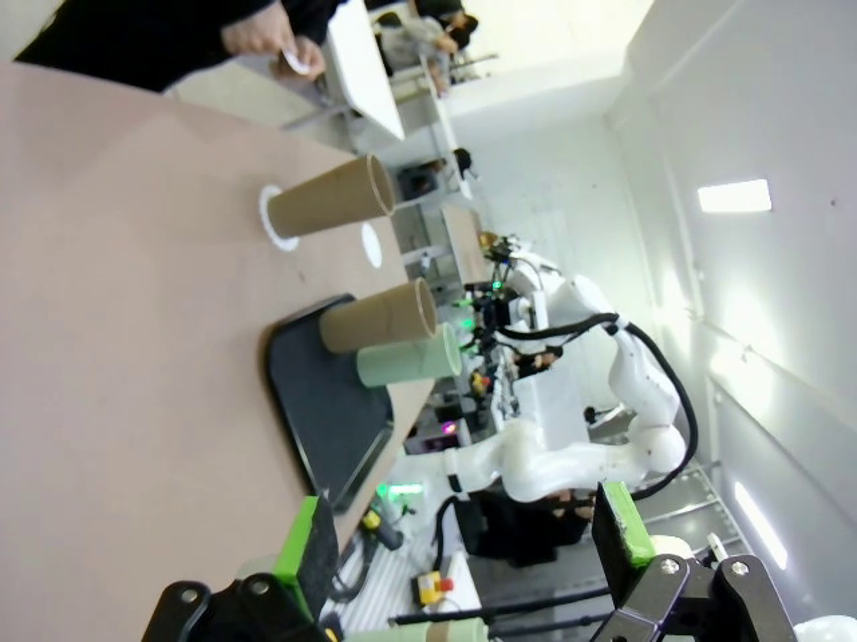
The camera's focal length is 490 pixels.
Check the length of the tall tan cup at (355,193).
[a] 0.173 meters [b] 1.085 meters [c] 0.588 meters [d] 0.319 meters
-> a
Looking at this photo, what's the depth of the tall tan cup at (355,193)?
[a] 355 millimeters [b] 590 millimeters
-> b
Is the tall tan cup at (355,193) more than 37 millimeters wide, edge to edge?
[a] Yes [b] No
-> a
